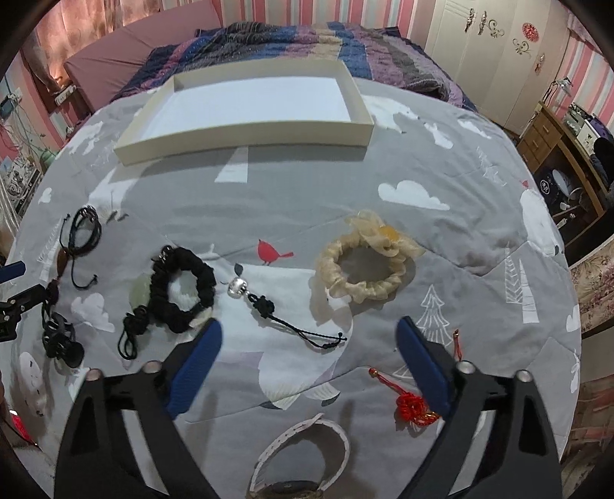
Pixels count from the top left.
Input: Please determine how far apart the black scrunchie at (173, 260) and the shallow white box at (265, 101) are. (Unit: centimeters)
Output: 26.9
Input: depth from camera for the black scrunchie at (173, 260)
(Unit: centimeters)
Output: 17.2
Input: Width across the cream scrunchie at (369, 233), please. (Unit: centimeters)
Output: 6.2
